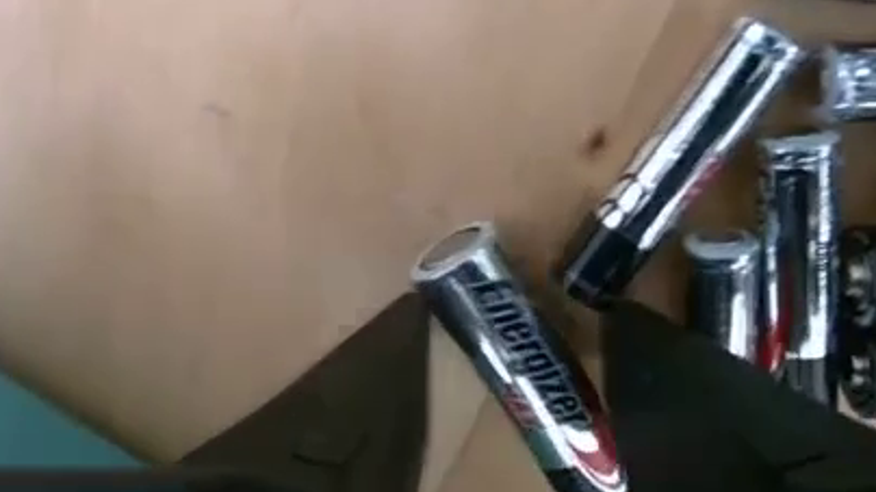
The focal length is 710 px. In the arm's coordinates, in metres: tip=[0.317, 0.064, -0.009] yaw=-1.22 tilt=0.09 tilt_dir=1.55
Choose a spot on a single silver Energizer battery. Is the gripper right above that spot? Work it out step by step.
Single silver Energizer battery: at (525, 373)
Where the gripper would land: (530, 325)
Error right in the image ≈ -0.001 m
Error up in the image ≈ 0.000 m
Image right, in the arm's axes = (cos(yaw), sin(yaw)) = (cos(-1.22), sin(-1.22)) = (0.344, -0.939)
Image up, in the arm's axes = (-sin(yaw), cos(yaw)) = (0.939, 0.344)
Move = error right × image right + error up × image up = -0.001 × (0.344, -0.939) + 0.000 × (0.939, 0.344) = (0.000, 0.001) m
Target = tip + move = (0.317, 0.064) + (0.000, 0.001) = (0.317, 0.065) m
Length of the move = √(0.000² + 0.001²) = 0.001 m
Lined up (within 0.02 m)? 0.001 < 0.02, so yes
